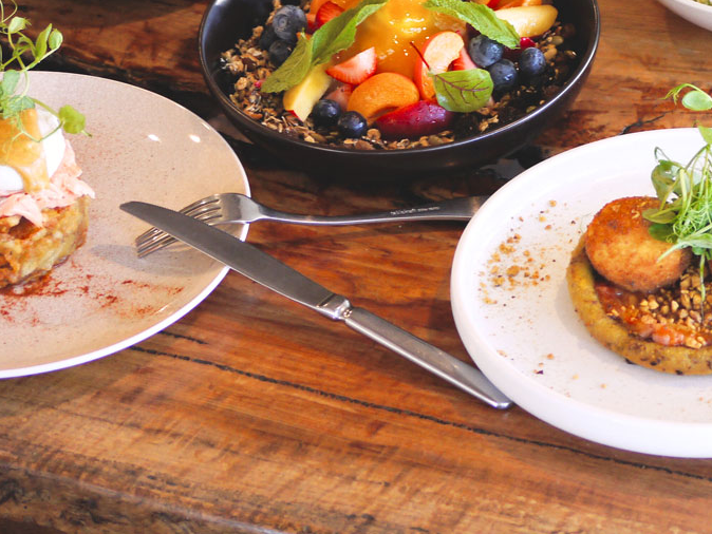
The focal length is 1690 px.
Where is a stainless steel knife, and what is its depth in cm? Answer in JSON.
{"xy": [316, 296], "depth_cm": 84.6}
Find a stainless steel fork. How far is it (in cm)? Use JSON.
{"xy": [265, 213], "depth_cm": 89.2}
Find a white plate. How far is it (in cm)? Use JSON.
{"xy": [697, 406], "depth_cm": 79.2}
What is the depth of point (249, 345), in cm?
85.3
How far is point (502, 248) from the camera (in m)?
0.866
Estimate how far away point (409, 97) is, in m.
0.912
